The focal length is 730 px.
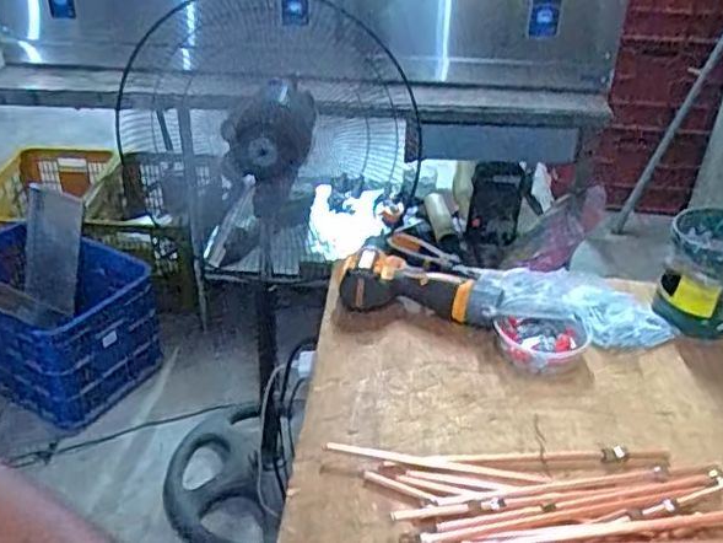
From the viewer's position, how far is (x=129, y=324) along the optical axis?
1.896 meters

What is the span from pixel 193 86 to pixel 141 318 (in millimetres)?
627

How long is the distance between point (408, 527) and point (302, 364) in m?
0.474

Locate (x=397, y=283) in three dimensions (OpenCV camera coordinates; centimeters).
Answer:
(4.6, 1.5, 94.0)

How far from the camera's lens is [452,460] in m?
0.743

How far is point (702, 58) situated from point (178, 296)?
185.9cm

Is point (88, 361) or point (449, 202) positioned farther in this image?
point (449, 202)

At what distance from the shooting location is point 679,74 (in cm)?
248.8

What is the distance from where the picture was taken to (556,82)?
1795 mm

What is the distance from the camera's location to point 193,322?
208.9 cm

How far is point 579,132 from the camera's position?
1.855 m

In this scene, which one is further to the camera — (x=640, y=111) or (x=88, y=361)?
(x=640, y=111)

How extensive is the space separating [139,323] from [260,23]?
0.849 metres

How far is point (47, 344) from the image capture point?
176.6 cm

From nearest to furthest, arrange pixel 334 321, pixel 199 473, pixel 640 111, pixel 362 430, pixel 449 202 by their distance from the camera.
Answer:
pixel 362 430
pixel 334 321
pixel 199 473
pixel 449 202
pixel 640 111

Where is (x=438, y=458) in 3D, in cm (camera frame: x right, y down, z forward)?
(7.8, 19.0, 74.4)

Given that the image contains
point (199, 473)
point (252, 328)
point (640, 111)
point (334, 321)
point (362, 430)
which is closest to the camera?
point (362, 430)

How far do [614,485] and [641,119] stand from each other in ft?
7.096

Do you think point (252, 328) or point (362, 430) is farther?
point (252, 328)

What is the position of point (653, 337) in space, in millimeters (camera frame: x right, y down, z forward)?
(361, 81, 917)

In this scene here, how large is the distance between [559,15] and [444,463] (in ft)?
4.495

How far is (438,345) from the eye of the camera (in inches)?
35.28

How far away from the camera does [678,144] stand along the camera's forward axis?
8.243ft
